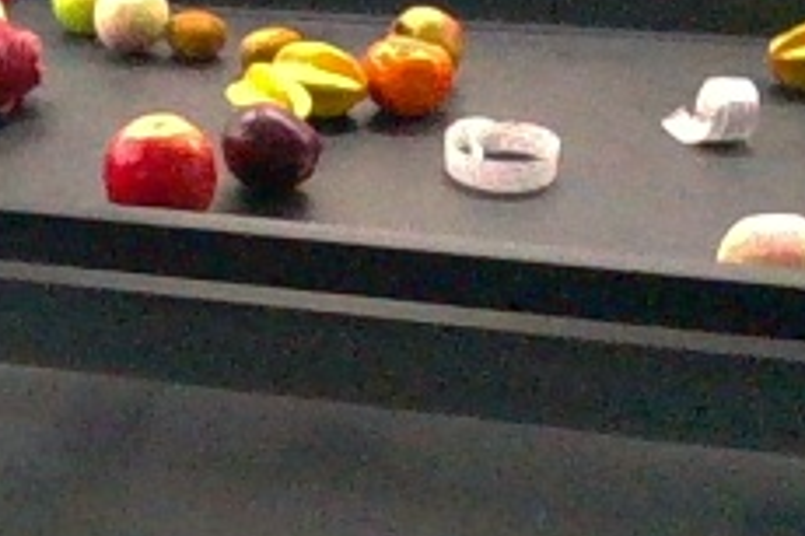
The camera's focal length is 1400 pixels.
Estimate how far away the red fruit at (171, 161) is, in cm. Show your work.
Actual size ≈ 8.9 cm
Endpoints: (106, 161), (215, 161)
Size in pixels = 215 - 106 = 109 px
Depth = focal length × actual size / size in pixels = 1400 × 8.9 / 109 = 114.3 cm
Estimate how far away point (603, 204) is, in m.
1.159
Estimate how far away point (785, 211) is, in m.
1.148
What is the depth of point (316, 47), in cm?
133.9
